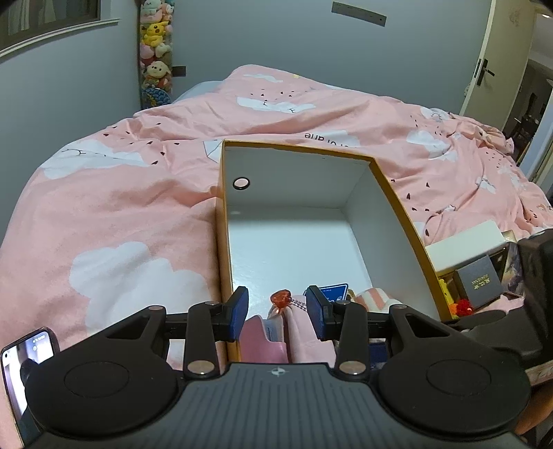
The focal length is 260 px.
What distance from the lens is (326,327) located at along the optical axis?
0.10 metres

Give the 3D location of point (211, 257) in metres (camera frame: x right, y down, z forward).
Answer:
(-0.074, 0.028, 0.282)

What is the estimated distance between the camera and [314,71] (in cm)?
170.0

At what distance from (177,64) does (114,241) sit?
2.07 m

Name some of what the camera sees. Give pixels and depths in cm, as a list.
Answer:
- pouch (262, 334): 21.8 cm
- white lid (463, 241): 37.3 cm
- grey gift box (478, 281): 32.2 cm

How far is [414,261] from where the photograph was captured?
0.905 feet

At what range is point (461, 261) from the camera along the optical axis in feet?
1.17

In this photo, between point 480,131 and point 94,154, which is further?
point 480,131

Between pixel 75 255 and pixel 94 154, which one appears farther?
pixel 94 154

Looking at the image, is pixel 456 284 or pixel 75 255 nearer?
pixel 75 255

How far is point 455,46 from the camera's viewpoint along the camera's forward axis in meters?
1.30

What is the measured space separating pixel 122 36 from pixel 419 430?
2.09 m

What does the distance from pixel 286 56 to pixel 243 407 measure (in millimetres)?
2086

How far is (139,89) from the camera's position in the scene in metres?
1.63

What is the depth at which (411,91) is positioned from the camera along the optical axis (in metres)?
1.70

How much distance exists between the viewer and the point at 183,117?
532 millimetres

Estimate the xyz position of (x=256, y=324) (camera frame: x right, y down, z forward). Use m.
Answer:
(-0.020, 0.083, 0.224)

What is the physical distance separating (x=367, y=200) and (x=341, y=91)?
1.808ft
